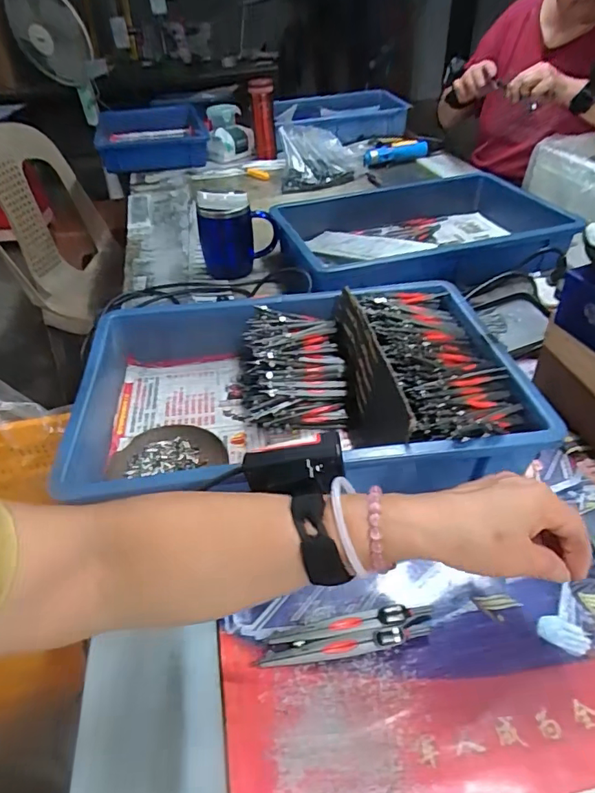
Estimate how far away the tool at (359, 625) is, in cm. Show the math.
Edge pixels: (269, 639), (431, 609)
Actual span parallel to the image plane ≈ 12.5 cm
Span in pixels = sqrt((431 - 269)^2 + (639 - 609)^2) = 165 px
Focal length ≈ 500 px
Distance = focal length * actual span / span in pixels = 500 * 12.5 / 165 = 37.9 cm
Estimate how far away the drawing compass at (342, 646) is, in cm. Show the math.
Edge pixels: (255, 664), (430, 629)
Actual span parallel to the image plane ≈ 13.0 cm
Span in pixels = sqrt((430 - 255)^2 + (664 - 629)^2) = 178 px
Distance = focal length * actual span / span in pixels = 500 * 13.0 / 178 = 36.5 cm
